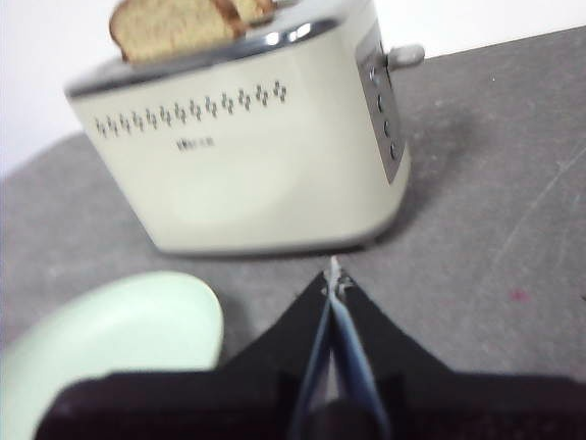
1. Camera view: the round mint-green plate at pixel (147, 322) left or right of the gripper?
Left
2. How far away from the viewer does the round mint-green plate at pixel (147, 322) sit, in centimetres?
37.2 cm
3. If we only count the gripper's forward direction, how far is the toaster at pixel (260, 143) from the fingertips, in centimetres?
20.3 cm
4. If I want the jaws centered on the bread at pixel (174, 16) vertically in the wrist view, how far up or down do I go, in centimetres?
Up 7.1 cm
5. How far forward of the tool tip is the bread at pixel (174, 16), along the tool axis, in centimetres?
24.7 cm
6. Relative to my fingertips, how far to the side is the toaster at pixel (260, 143), in centimetres?
Left 5.1 cm
